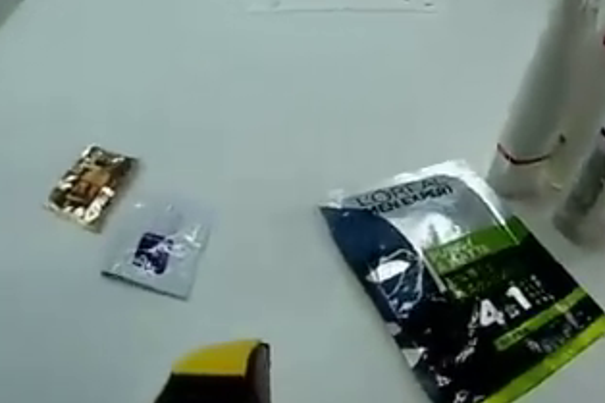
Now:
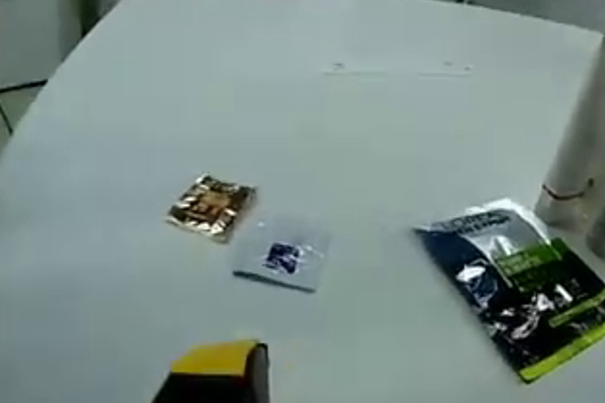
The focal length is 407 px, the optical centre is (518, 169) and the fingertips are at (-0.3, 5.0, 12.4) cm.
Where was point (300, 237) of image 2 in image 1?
[177, 223]
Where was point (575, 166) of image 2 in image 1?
[539, 120]
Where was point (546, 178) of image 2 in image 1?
[501, 135]
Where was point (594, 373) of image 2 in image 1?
out of view
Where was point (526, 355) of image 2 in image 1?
[461, 395]
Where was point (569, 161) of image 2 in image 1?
[531, 113]
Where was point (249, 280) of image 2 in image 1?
[115, 282]
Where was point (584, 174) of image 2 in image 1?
[553, 130]
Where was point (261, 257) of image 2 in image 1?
[130, 251]
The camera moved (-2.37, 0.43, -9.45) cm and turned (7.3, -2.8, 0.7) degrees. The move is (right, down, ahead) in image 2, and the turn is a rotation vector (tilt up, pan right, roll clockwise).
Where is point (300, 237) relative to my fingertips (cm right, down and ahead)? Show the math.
In image 1: (177, 223)
Lens distortion: too large to triangulate
Depth by eye ~ 27.1 cm
Right of the camera ~ -16.4 cm
Down from the camera ~ 5.1 cm
Offset = (right, down, depth) - fingertips = (-16.4, 5.1, 27.1) - (-0.3, 5.0, 12.4) = (-16.1, 0.1, 14.7) cm
Between the fingers? no
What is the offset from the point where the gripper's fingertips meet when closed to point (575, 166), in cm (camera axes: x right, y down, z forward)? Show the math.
In image 1: (539, 120)
Lens distortion: small
Corrected for the turn = (539, 120) rotated by (-7.3, 2.8, -0.7) degrees = (559, 172)
Shift in x = 559 - 575 = -16 px
Pixels from centre = 559 - 518 = 41 px
Depth = (focal length * move right - pixels from centre * move ahead) / shift = (407 * (-2.37) - 41 * (-9.45)) / (-16) = (-964.59 - (-387.45)) / (-16) = -577.14 / (-16) = 36.1 cm
Right of the camera = (x - centre x) * depth / focal length = (575 - 518) * 36.1 / 407 = 5.1 cm
Down from the camera = (y - centre y) * depth / focal length = (166 - 169) * 36.1 / 407 = -0.3 cm
Offset = (right, down, depth) - fingertips = (5.1, -0.3, 36.1) - (-0.3, 5.0, 12.4) = (5.4, -5.3, 23.7) cm
Between the fingers? no
